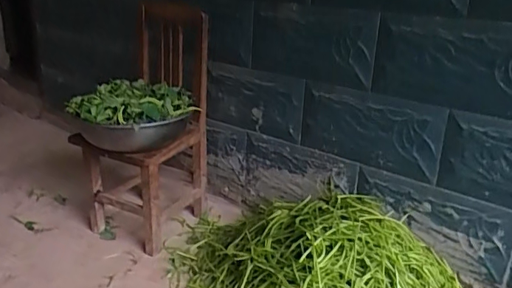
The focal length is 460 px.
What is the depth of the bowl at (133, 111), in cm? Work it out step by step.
Endpoints: (64, 108), (200, 108)
Real span ≈ 38.2 cm
Apparent span = 200 - 64 = 136 px
Depth = focal length * real span / apparent span = 460 * 38.2 / 136 = 129.2 cm
